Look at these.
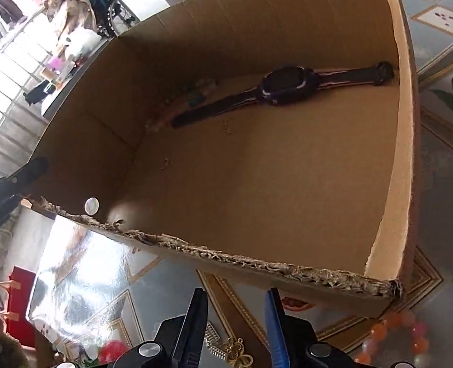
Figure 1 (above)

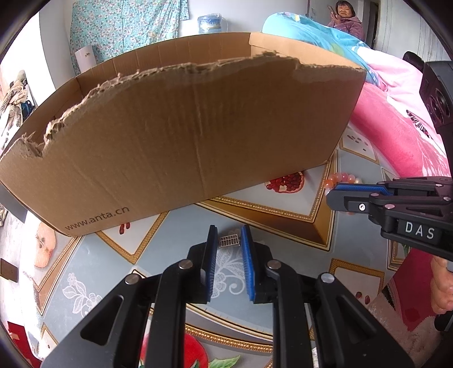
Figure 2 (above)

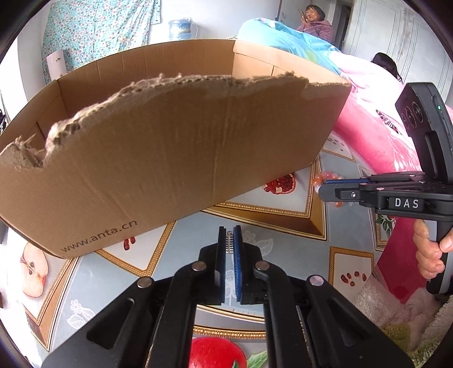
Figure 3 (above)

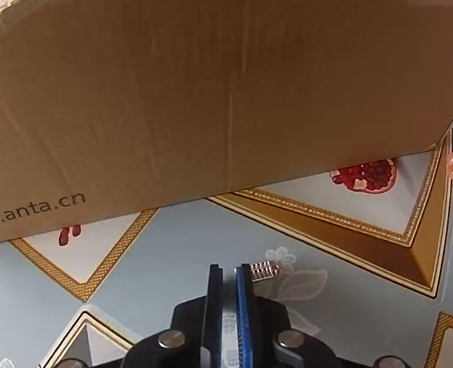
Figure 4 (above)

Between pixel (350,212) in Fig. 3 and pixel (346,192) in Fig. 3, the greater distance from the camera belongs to pixel (350,212) in Fig. 3.
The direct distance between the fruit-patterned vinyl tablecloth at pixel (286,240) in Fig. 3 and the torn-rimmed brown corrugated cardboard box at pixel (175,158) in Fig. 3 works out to 110 mm.
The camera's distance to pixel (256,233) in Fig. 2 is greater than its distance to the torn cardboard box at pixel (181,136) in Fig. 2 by 43 mm.
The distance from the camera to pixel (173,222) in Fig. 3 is 139 mm.
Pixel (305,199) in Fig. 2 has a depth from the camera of 147 mm.
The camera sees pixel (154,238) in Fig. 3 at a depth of 129 mm.
